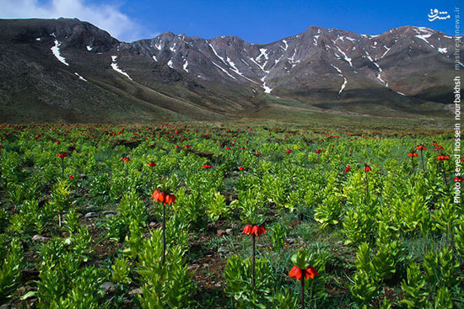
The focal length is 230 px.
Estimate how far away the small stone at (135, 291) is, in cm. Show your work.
Edges: (128, 292), (142, 291)
Physical span ≈ 20.1 cm
Apparent span = √((142 - 128)² + (292 - 291)²) = 14 px
Depth = focal length × physical span / apparent span = 230 × 20.1 / 14 = 330.2 cm
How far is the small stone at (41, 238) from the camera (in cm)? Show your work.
Edges: (32, 237), (49, 240)
Physical span ≈ 34.8 cm
Apparent span = √((49 - 32)² + (240 - 237)²) = 17 px
Depth = focal length × physical span / apparent span = 230 × 34.8 / 17 = 470.8 cm
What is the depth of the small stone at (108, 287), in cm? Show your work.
Edges: (99, 287), (116, 287)
Physical span ≈ 24.0 cm
Apparent span = 116 - 99 = 17 px
Depth = focal length × physical span / apparent span = 230 × 24.0 / 17 = 324.7 cm
